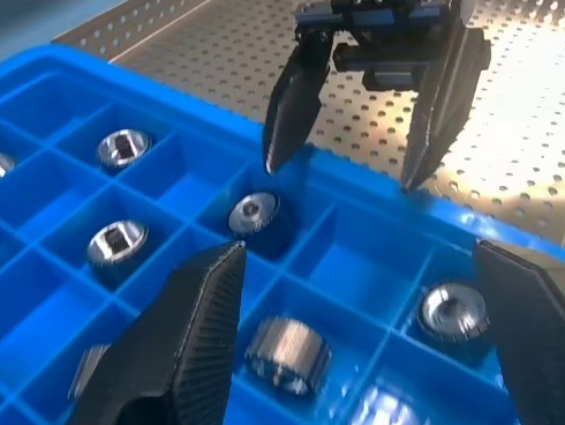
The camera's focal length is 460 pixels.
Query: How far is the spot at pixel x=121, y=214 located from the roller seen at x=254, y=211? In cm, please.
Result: Between the spot at pixel x=121, y=214 and the roller seen at x=254, y=211, the distance is 7.6 centimetres.
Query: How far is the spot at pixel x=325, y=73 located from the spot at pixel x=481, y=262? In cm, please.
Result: Between the spot at pixel x=325, y=73 and the spot at pixel x=481, y=262, the distance is 15.5 centimetres.
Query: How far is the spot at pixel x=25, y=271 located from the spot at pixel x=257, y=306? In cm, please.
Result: Between the spot at pixel x=25, y=271 and the spot at pixel x=257, y=306, the distance is 11.8 centimetres.
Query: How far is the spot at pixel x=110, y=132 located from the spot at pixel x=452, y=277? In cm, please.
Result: Between the spot at pixel x=110, y=132 and the spot at pixel x=452, y=277, the distance is 23.0 centimetres.
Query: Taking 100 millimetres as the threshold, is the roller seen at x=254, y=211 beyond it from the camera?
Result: yes
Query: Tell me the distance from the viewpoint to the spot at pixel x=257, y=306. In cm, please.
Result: The depth of the spot at pixel x=257, y=306 is 20.5 centimetres.
